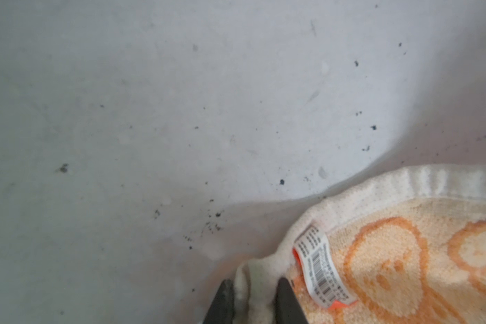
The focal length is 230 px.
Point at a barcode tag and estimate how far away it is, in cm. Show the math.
Location: (327, 290)
Edges: (302, 233), (338, 307)
Apparent size = sqrt((338 - 302)^2 + (307 - 233)^2) = 82 px
True size ≈ 3.4 cm
Distance = focal length * true size / apparent size = 230 * 3.4 / 82 = 9.5 cm
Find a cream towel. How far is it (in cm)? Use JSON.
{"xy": [463, 250], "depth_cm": 11.1}
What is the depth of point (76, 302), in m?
0.083
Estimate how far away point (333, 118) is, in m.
0.102
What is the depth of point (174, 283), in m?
0.092
